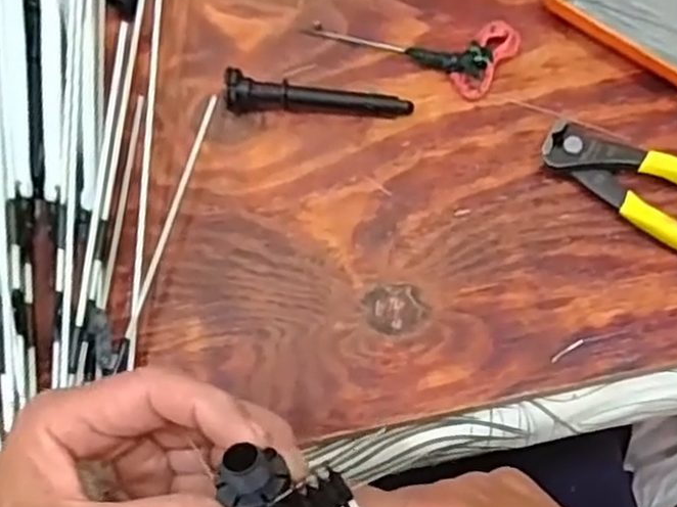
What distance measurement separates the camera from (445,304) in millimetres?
381

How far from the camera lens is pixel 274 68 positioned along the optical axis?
446 millimetres

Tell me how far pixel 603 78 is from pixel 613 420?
19.2 centimetres

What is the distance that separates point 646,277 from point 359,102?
17.9 cm

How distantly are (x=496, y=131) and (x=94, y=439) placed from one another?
0.255m

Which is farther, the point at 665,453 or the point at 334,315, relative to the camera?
the point at 665,453

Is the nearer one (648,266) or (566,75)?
(648,266)

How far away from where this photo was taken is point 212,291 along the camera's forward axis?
0.402 m

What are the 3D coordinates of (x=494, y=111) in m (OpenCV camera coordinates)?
(0.087, -0.076, 0.422)

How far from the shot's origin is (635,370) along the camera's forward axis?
0.353 metres

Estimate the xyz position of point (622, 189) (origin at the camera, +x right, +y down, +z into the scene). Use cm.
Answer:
(14.8, -3.4, 38.6)

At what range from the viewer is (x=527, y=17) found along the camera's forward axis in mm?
444

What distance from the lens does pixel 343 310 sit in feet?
1.268

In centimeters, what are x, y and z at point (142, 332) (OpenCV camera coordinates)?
(-9.3, 4.1, 39.8)

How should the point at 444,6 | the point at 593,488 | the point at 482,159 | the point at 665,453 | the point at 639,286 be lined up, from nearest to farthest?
the point at 639,286, the point at 482,159, the point at 444,6, the point at 593,488, the point at 665,453

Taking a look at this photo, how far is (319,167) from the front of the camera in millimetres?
422

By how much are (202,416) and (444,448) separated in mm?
150

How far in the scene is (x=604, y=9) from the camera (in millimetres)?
435

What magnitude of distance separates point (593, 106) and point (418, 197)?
0.368 ft

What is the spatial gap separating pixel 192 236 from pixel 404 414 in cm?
14.3

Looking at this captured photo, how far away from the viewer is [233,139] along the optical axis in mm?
436

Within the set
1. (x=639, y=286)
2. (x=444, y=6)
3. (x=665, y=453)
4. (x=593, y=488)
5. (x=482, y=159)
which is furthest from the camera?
(x=665, y=453)

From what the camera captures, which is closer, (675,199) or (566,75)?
(675,199)
